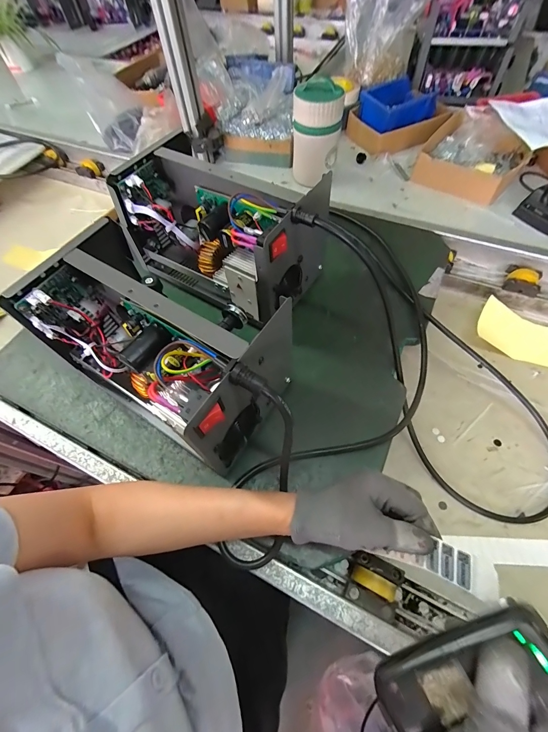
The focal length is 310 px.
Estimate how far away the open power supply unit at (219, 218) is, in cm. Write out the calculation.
Edges: (106, 184), (325, 242)
Actual size ~ 33.4 cm
Apparent size = sqrt((325 - 106)**2 + (242 - 184)**2) = 227 px
Distance = focal length * actual size / apparent size = 310 * 33.4 / 227 = 45.6 cm
